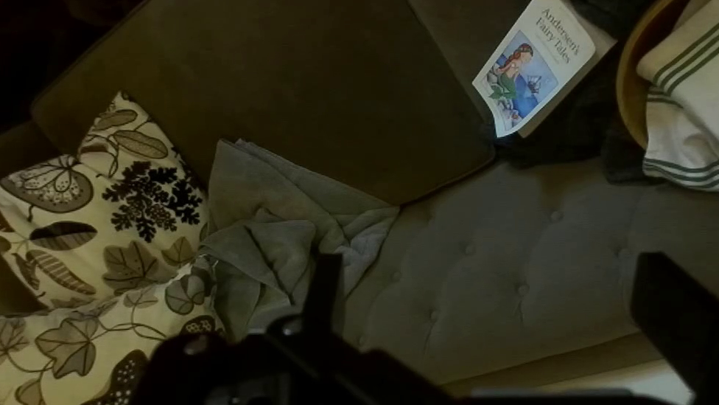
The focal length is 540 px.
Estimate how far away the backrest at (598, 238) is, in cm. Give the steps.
Actual size: about 28.5 cm
Opposite edges: (580, 163), (623, 335)
Apparent size = sqrt((623 - 580)^2 + (335 - 163)^2) = 177 px
Depth = focal length * actual size / apparent size = 540 * 28.5 / 177 = 86.9 cm
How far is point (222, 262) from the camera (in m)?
1.032
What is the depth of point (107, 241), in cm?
97.6
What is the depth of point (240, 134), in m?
1.013
